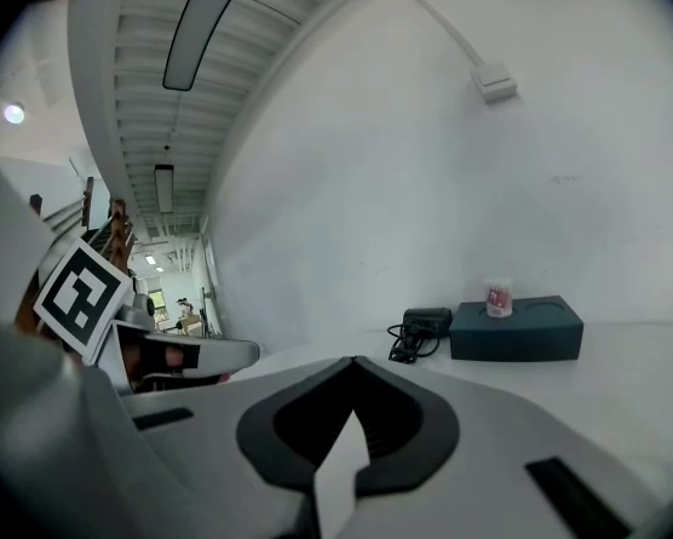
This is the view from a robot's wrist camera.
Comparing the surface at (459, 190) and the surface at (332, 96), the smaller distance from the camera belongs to the surface at (459, 190).
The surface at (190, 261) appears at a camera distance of 327.0 centimetres.
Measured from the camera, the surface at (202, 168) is 153.7 centimetres away.
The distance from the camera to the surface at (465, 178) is 32.6 centimetres.
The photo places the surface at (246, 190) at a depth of 104.4 centimetres.
